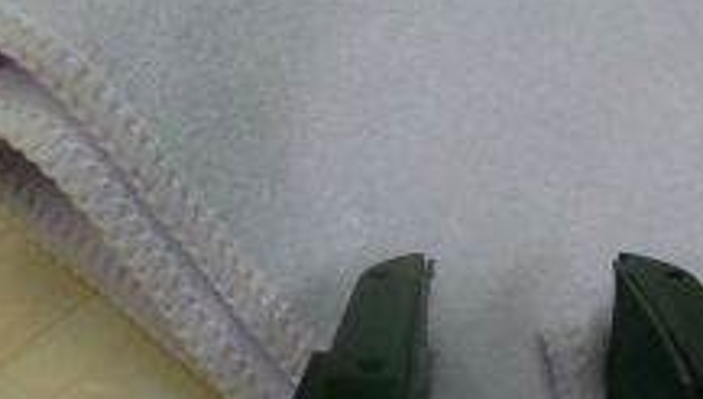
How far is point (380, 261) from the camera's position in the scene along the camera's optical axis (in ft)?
0.351

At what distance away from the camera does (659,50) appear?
169mm

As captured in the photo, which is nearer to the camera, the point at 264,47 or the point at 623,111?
the point at 264,47

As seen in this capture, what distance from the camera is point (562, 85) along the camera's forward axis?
0.152 metres

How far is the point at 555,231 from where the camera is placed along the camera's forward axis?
0.392 ft

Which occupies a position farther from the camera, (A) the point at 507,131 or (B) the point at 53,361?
(A) the point at 507,131

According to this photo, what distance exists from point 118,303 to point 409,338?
0.050 metres

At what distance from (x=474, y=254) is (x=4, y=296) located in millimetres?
73

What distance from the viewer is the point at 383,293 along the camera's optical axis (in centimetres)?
8.8

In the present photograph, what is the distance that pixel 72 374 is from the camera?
0.110 meters

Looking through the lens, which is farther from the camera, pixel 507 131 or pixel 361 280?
pixel 507 131

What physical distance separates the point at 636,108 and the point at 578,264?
0.194ft

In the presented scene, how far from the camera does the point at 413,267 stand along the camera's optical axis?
0.095 m

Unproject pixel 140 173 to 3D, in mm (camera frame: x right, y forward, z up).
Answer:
(-27, 97, 3)

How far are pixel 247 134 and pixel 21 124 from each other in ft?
0.095

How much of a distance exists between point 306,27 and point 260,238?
47 mm

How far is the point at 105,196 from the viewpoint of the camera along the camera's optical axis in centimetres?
9.7

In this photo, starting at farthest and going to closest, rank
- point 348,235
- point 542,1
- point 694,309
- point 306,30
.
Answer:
point 542,1 > point 306,30 > point 348,235 > point 694,309

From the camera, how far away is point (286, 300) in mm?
97

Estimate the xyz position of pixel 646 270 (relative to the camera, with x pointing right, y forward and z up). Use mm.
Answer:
(39, 89, -9)

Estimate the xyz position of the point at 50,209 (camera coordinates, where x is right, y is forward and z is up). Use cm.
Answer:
(-4.0, 10.2, -0.2)

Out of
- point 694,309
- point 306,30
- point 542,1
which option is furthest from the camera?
point 542,1

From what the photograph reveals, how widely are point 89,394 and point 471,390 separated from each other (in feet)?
0.188
